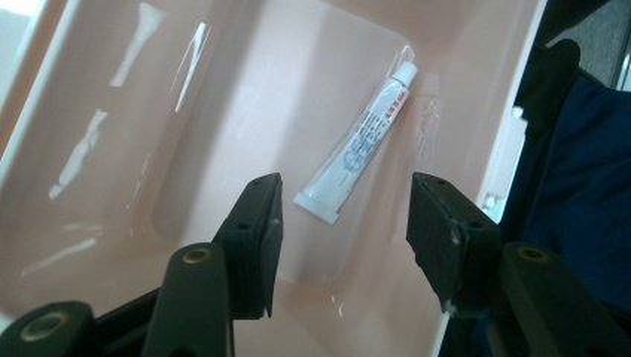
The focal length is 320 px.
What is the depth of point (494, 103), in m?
0.13
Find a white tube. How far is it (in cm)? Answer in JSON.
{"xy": [360, 146], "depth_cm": 23.2}
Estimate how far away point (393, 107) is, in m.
0.23
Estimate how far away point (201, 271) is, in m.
0.06
